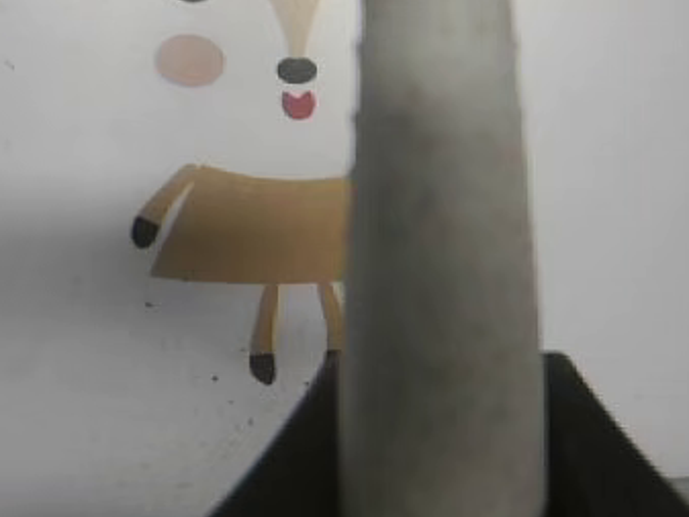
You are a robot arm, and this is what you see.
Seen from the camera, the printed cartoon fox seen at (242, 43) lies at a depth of 21.4 centimetres.
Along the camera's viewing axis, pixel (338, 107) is 21.9 centimetres out.
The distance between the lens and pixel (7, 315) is 22.2 centimetres.
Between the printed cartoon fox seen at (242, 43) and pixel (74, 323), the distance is 7.0 centimetres.
